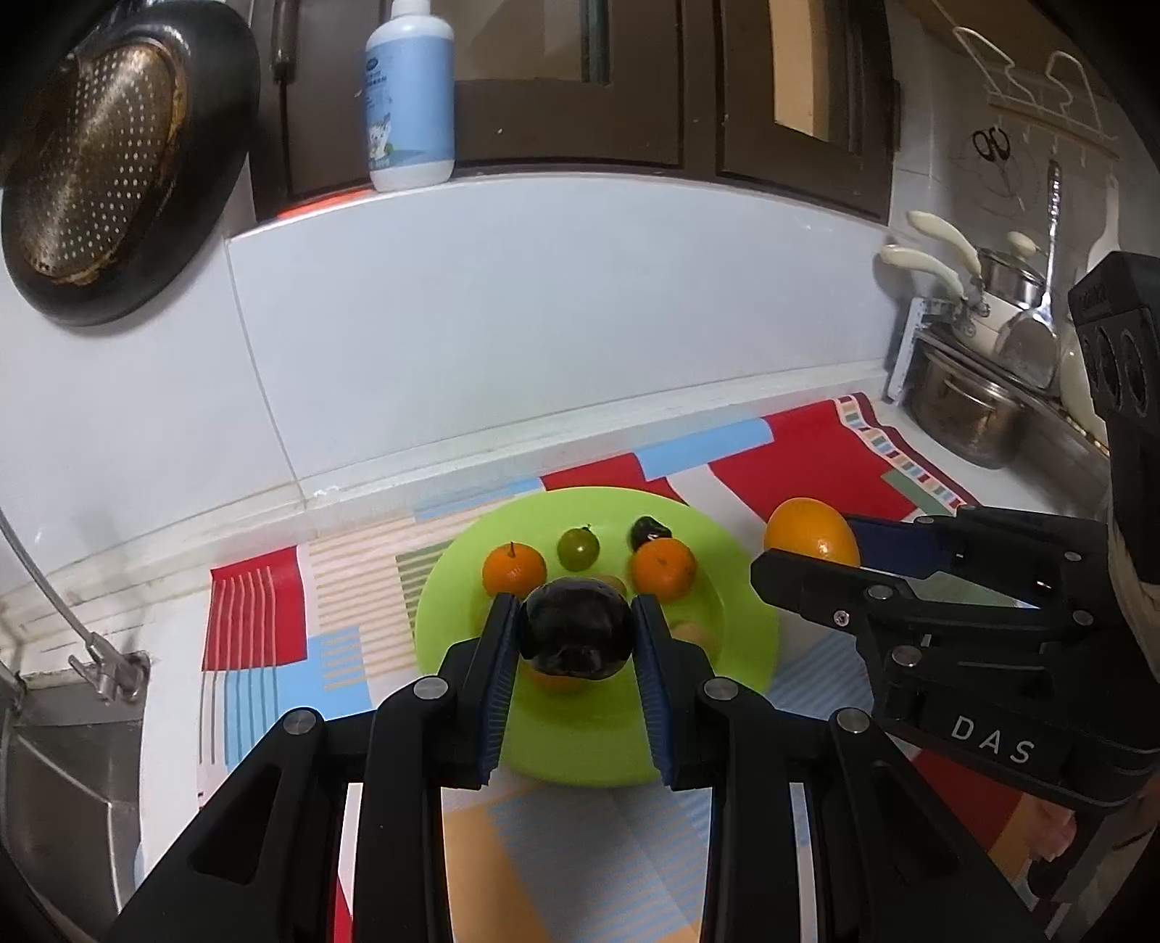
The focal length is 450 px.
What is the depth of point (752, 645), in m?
0.232
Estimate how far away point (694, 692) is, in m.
0.080
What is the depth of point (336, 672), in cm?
23.2
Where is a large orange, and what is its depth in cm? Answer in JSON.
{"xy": [803, 525], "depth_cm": 12.8}
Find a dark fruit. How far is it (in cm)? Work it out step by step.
Location: (578, 629)
Edge pixels: (572, 676), (583, 578)
Size in the image = √((583 - 572)² + (676 - 578)²) = 99 px
Actual size ≈ 2.5 cm
Depth = focal length · actual size / size in the image = 450 · 2.5 / 99 = 11.4 cm
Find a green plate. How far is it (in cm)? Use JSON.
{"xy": [586, 738], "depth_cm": 19.9}
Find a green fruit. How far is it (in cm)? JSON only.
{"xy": [578, 548], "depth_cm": 28.4}
